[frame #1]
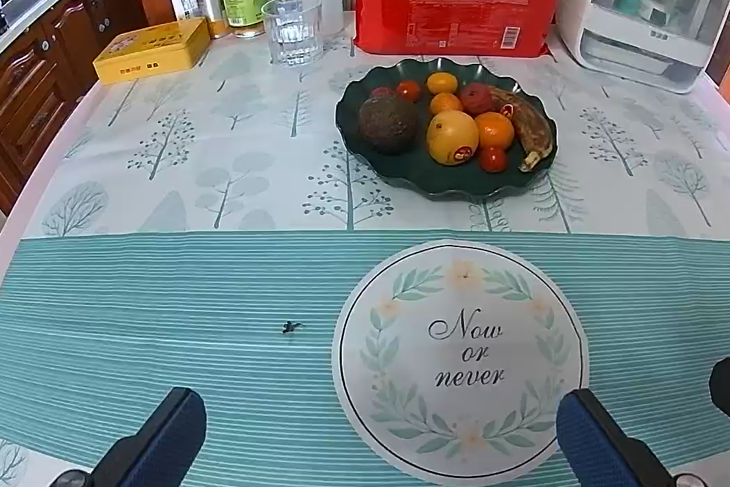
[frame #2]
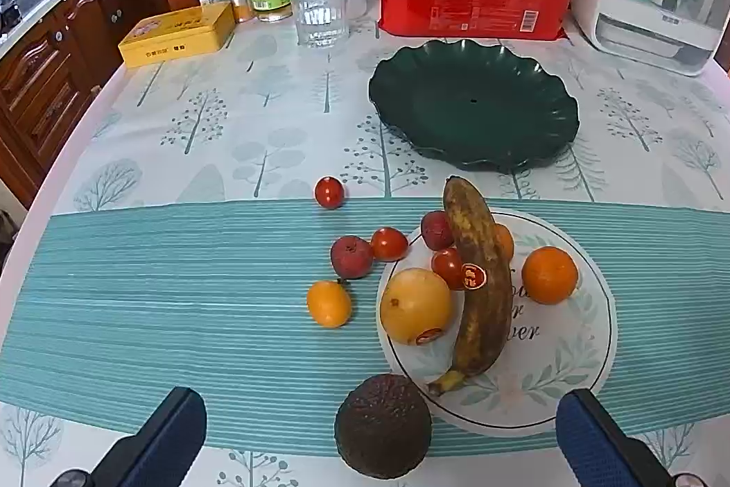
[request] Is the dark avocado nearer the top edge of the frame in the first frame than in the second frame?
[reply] yes
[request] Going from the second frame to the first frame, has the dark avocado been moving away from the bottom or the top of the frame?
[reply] the bottom
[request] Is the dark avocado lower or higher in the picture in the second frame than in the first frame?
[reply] lower
